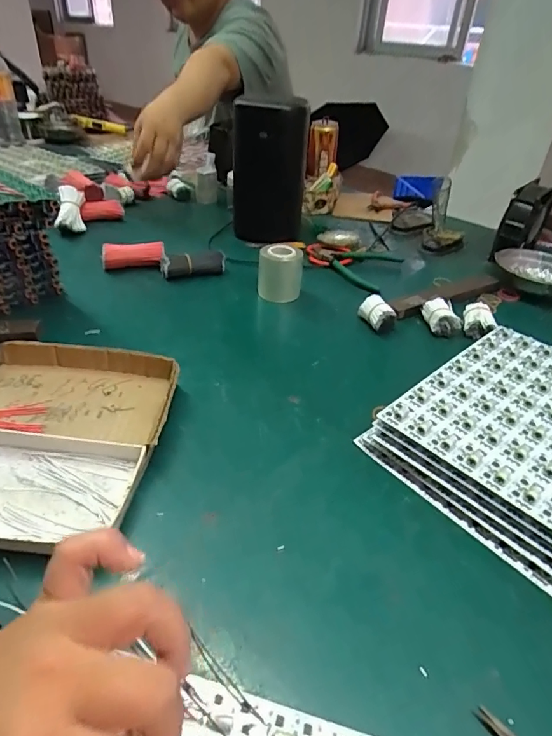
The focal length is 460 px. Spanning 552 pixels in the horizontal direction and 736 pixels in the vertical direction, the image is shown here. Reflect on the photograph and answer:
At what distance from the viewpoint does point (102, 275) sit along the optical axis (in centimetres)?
66.9

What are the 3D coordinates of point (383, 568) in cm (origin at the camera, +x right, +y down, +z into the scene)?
(7.5, 14.1, 32.2)

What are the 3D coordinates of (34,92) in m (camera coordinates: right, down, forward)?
(-0.704, -0.805, 1.342)

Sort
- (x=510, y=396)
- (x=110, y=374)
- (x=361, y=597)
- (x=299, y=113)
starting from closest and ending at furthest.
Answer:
1. (x=361, y=597)
2. (x=510, y=396)
3. (x=110, y=374)
4. (x=299, y=113)

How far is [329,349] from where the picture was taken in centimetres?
54.6

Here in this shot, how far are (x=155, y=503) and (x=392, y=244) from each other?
0.63m

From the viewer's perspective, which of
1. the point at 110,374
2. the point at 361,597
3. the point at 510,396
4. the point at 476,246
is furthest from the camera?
the point at 476,246

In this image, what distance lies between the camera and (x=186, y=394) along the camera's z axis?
46.3 centimetres

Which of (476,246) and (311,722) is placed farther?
(476,246)

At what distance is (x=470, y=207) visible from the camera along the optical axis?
174.9 centimetres

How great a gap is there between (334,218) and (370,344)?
42.7cm

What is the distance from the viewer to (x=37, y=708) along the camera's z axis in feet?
0.50

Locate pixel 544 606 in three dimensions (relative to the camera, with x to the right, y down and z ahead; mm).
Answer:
(177, 158, 304)

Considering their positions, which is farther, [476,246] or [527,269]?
[476,246]

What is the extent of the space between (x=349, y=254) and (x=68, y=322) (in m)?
0.43

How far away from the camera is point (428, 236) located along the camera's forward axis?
2.606ft

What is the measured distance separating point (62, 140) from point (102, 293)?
0.96 meters

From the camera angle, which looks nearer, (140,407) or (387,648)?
(387,648)

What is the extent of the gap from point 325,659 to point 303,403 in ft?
0.76

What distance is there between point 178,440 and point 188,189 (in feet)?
2.27

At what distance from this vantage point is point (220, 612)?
293mm

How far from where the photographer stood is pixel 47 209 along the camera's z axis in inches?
20.62

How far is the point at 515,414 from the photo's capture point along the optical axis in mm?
399
